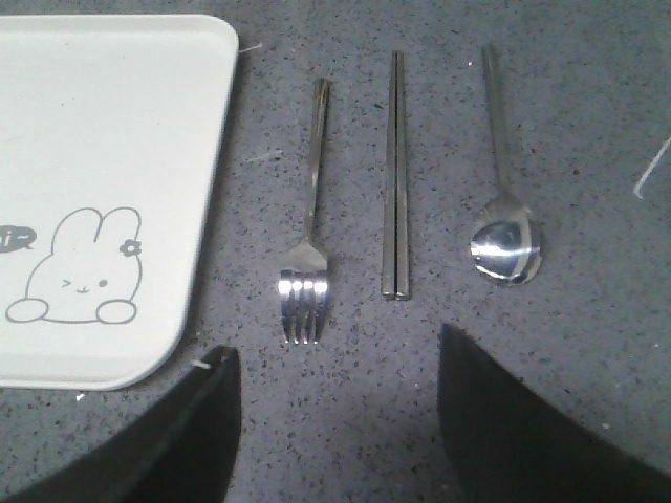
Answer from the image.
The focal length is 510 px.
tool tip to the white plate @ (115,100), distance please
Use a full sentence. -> The white plate is located 29.7 cm from the end effector's fingertips.
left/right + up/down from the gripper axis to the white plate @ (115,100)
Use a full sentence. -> The in-plane displacement from the gripper axis to the white plate @ (115,100) amounts to 14.8 cm to the left and 3.7 cm up.
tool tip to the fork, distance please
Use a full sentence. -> The fork is located 15.3 cm from the end effector's fingertips.
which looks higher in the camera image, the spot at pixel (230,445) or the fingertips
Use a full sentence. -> In the camera image, the fingertips appear higher than the spot at pixel (230,445).
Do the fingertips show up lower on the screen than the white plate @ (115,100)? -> Yes.
